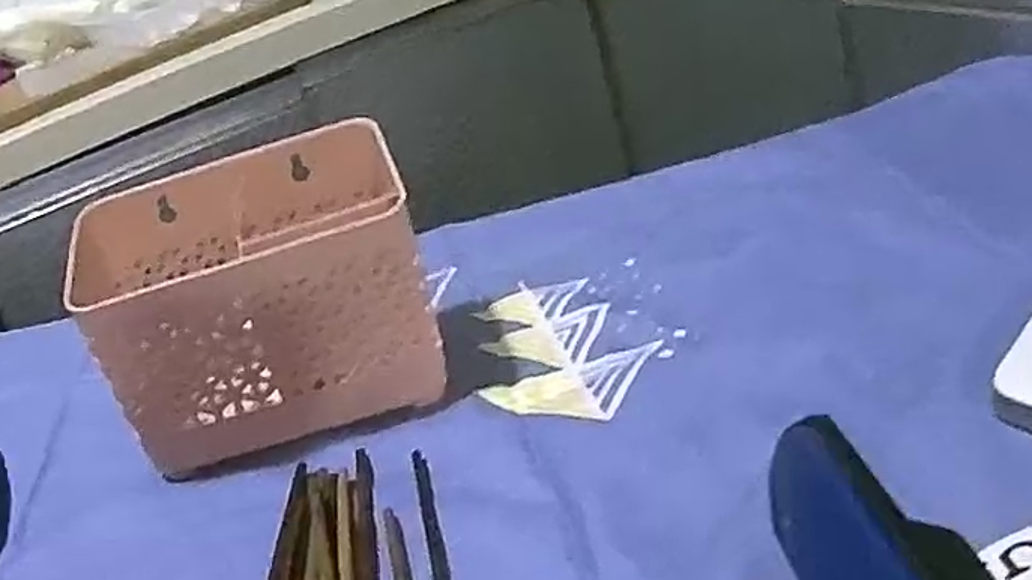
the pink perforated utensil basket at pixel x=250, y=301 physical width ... 0.155 m
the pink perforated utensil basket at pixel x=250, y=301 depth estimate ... 0.406 m
